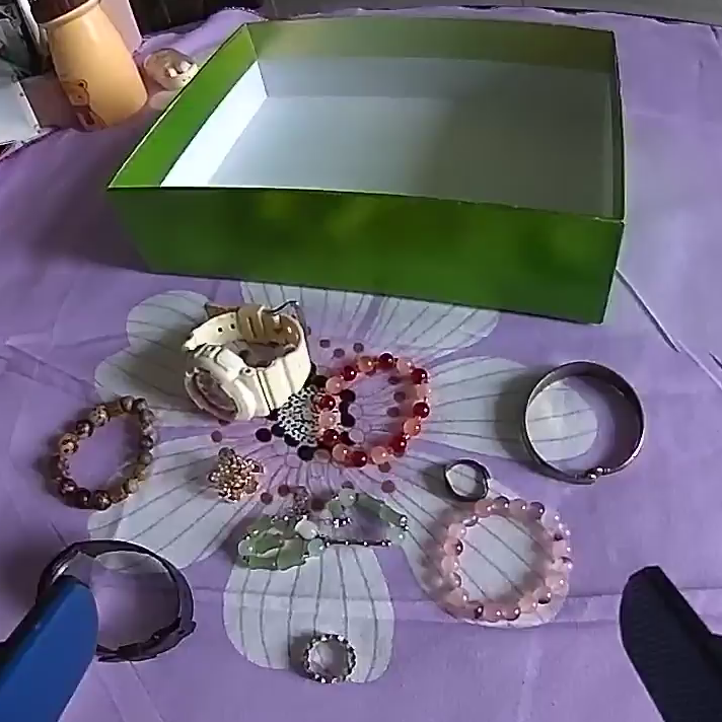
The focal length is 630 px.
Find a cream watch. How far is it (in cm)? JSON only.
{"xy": [233, 390], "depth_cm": 28.4}
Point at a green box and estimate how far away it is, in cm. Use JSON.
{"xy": [398, 157], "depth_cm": 40.1}
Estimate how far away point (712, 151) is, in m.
0.373
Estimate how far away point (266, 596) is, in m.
0.263
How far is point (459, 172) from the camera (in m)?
0.384
